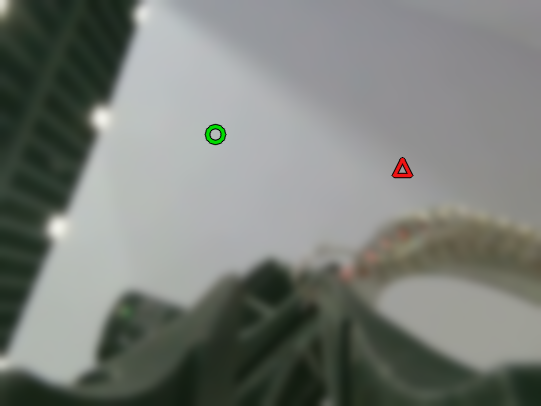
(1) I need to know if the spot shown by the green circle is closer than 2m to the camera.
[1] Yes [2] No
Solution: 1
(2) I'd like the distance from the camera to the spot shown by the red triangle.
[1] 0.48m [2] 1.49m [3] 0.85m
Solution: 3
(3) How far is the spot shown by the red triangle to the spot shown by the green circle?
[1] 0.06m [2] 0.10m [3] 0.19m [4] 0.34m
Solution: 4
